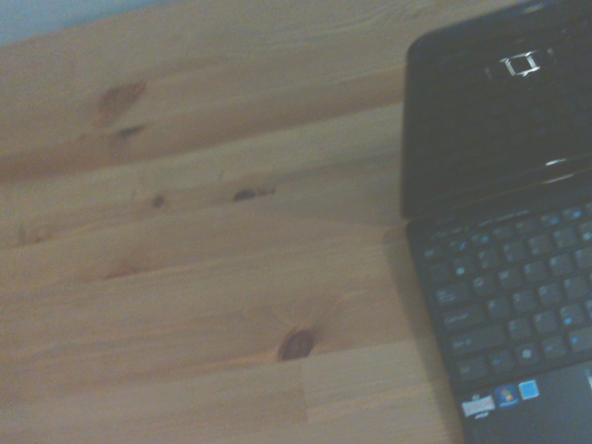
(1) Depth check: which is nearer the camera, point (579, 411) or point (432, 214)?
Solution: point (579, 411)
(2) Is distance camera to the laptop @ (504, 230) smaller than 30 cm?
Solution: no
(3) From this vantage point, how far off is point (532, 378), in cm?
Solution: roughly 39 cm
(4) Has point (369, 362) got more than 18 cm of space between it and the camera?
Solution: yes
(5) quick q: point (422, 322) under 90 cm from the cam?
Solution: yes
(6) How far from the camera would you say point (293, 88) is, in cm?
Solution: roughly 51 cm
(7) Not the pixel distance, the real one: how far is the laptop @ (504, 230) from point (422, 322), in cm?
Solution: roughly 9 cm
